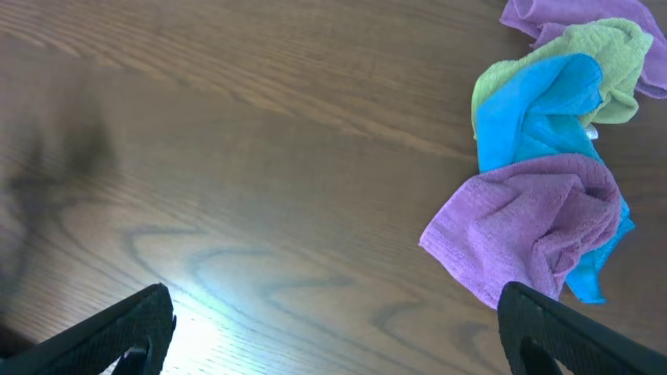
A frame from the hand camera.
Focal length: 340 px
For moving the purple cloth at 532,214 to the blue cloth at 528,126, state the direction in the image: up or down.
Up
Which lateral direction should the blue cloth at 528,126 be displaced in so that it is horizontally centred in the frame, the camera remaining stationary?
Left
